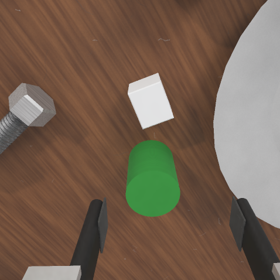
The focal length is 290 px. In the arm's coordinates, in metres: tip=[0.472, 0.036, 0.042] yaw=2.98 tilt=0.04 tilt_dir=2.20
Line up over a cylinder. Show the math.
Cylinder: at (152, 179)
Where the gripper would land: (158, 135)
Offset right in the image ≈ -0.006 m
Offset up in the image ≈ -0.010 m
Image right, in the arm's axes = (cos(yaw), sin(yaw)) = (cos(2.98), sin(2.98)) = (-0.987, 0.161)
Image up, in the arm's axes = (-sin(yaw), cos(yaw)) = (-0.161, -0.987)
Move = offset right · image right + offset up · image up = -0.006 · (-0.987, 0.161) + (-0.010) · (-0.161, -0.987) = (0.008, 0.009) m
Goal = tip + move = (0.472, 0.036) + (0.008, 0.009) = (0.480, 0.045) m
Length of the move = √(0.008² + 0.009²) = 0.012 m
Lined up before the move (within 0.02 m)? 0.012 < 0.02, so yes
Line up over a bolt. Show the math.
Bolt: at (24, 112)
Where the gripper would land: (158, 135)
Offset right in the image ≈ -0.087 m
Offset up in the image ≈ 0.027 m
Image right, in the arm's axes = (cos(yaw), sin(yaw)) = (cos(2.98), sin(2.98)) = (-0.987, 0.161)
Image up, in the arm's axes = (-sin(yaw), cos(yaw)) = (-0.161, -0.987)
Move = offset right · image right + offset up · image up = -0.087 · (-0.987, 0.161) + 0.027 · (-0.161, -0.987) = (0.082, -0.041) m
Goal = tip + move = (0.472, 0.036) + (0.082, -0.041) = (0.554, -0.005) m
Length of the move = √(0.082² + (-0.041)²) = 0.092 m
Lined up before the move (within 0.02 m)? 0.092 ≥ 0.02, so no
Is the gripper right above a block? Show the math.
Block: at (150, 101)
Where the gripper would land: (158, 135)
Offset right in the image ≈ -0.007 m
Offset up in the image ≈ 0.035 m
Image right, in the arm's axes = (cos(yaw), sin(yaw)) = (cos(2.98), sin(2.98)) = (-0.987, 0.161)
Image up, in the arm's axes = (-sin(yaw), cos(yaw)) = (-0.161, -0.987)
Move = offset right · image right + offset up · image up = -0.007 · (-0.987, 0.161) + 0.035 · (-0.161, -0.987) = (0.001, -0.036) m
Goal = tip + move = (0.472, 0.036) + (0.001, -0.036) = (0.473, 0.000) m
Length of the move = √(0.001² + (-0.036)²) = 0.036 m
Lined up (within 0.02 m)? 0.036 ≥ 0.02, so no
